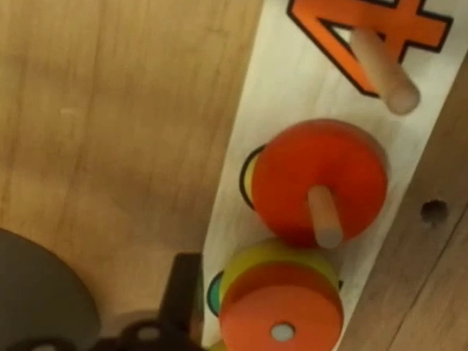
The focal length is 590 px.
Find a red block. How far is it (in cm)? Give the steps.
Pixel: (301, 167)
Edges: (250, 191), (386, 172)
Size in the image = sqrt((386 - 250)^2 + (191 - 172)^2) = 137 px
True size: about 3.8 cm
Depth = focal length * true size / size in the image = 590 * 3.8 / 137 = 16.4 cm
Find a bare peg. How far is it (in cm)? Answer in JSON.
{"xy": [382, 70], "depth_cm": 13.5}
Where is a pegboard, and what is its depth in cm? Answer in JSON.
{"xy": [289, 95], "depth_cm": 16.8}
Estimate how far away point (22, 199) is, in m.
0.19
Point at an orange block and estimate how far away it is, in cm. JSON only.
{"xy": [276, 298], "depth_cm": 16.7}
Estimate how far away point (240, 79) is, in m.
0.17
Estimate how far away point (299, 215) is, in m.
0.17
